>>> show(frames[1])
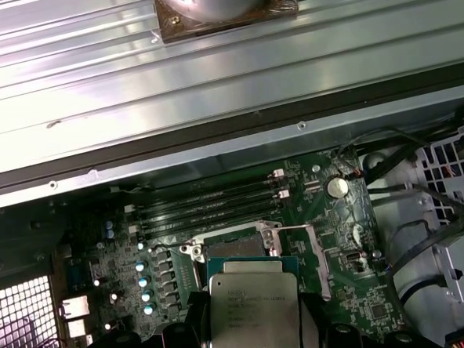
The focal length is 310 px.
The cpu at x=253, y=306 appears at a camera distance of 14.2 cm.
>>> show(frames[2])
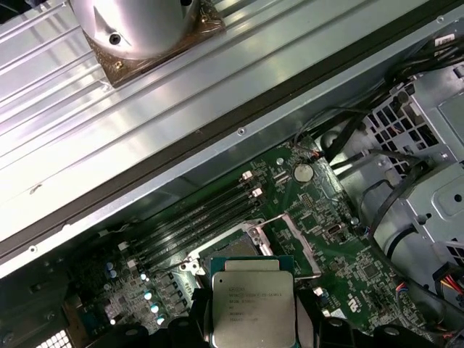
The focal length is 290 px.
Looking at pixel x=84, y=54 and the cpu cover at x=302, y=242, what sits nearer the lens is the cpu cover at x=302, y=242.
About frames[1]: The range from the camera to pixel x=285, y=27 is 34.0 cm.
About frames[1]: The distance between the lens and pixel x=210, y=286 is 14.6 cm.
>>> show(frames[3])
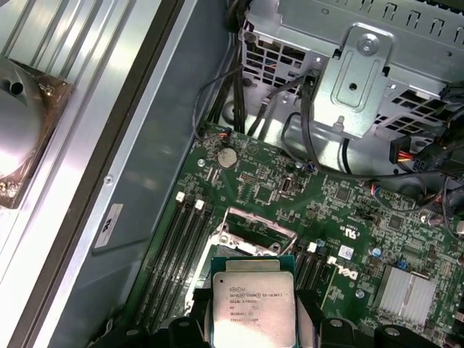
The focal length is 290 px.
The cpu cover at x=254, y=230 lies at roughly 29.0 cm from the camera.
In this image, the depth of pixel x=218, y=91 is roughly 31.8 cm.
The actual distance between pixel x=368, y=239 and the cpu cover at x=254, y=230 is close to 11.5 cm.
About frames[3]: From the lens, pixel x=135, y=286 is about 28.8 cm away.
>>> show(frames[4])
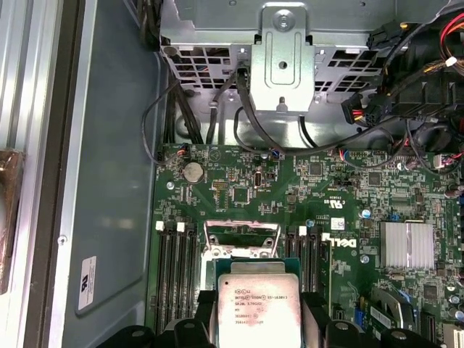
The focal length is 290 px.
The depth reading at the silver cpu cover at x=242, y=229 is 28.6 cm.
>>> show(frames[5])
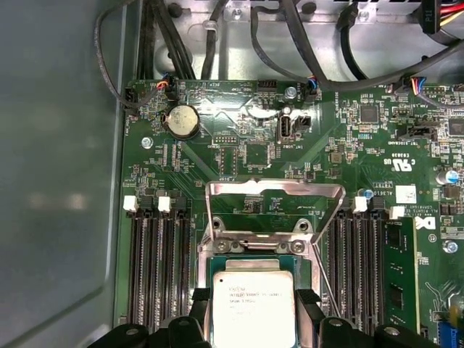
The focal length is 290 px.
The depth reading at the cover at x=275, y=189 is 19.2 cm.
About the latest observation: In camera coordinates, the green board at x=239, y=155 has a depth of 18.8 cm.
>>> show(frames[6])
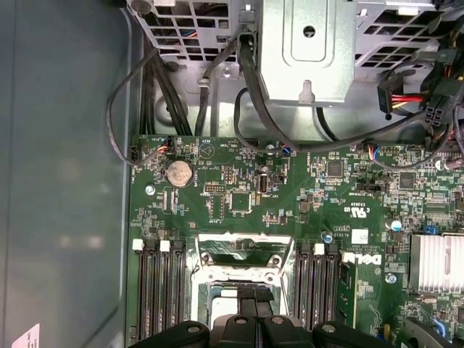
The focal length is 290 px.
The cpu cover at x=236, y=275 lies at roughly 22.2 cm from the camera.
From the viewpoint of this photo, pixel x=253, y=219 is 22.9 cm away.
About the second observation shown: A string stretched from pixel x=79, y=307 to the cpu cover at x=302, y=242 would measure 24.0 cm.
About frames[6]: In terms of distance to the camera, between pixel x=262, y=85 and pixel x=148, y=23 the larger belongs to pixel x=148, y=23.
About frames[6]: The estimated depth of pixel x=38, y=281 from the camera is 12.7 cm.
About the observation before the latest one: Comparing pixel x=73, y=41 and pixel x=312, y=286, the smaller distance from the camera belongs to pixel x=73, y=41.
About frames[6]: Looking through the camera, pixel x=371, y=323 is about 22.9 cm away.
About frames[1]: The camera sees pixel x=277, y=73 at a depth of 33.4 cm.
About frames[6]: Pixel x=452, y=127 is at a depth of 21.6 cm.
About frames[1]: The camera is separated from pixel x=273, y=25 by 34.1 cm.
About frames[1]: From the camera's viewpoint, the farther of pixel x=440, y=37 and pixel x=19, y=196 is pixel x=440, y=37.
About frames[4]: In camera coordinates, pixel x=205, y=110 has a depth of 32.0 cm.
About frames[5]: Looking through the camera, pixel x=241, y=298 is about 14.6 cm away.
